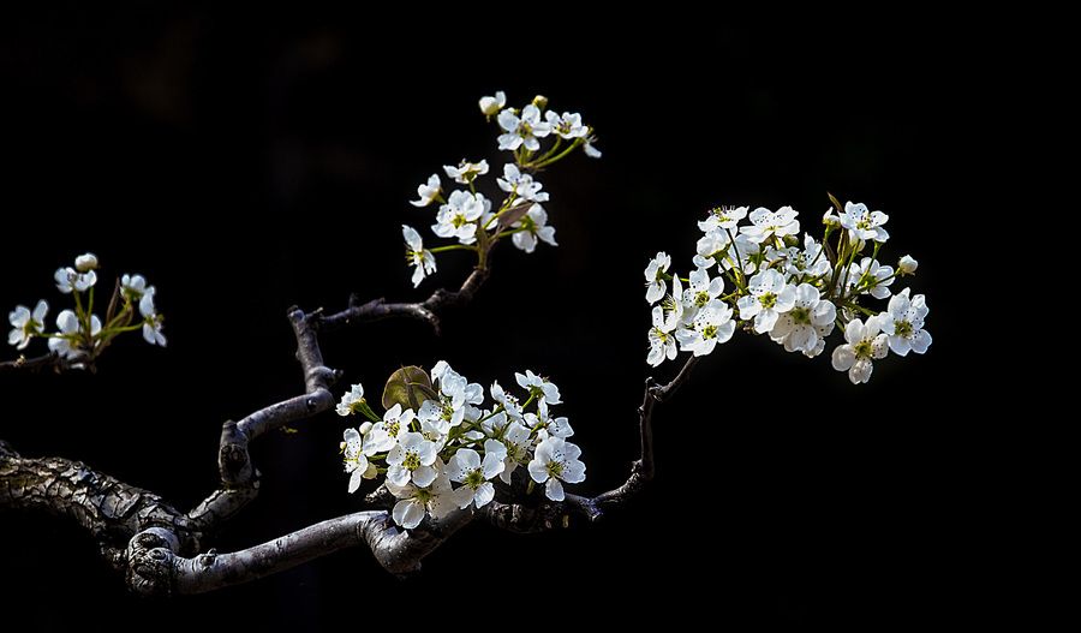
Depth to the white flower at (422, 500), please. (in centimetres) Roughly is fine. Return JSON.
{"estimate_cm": 56}

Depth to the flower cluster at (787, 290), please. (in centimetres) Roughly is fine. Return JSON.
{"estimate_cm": 52}

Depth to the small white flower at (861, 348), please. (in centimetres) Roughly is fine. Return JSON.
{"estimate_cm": 54}

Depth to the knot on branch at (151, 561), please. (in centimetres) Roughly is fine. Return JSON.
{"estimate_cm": 65}

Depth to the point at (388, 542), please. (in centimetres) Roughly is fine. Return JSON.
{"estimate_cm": 61}

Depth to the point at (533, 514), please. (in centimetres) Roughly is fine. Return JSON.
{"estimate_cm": 59}

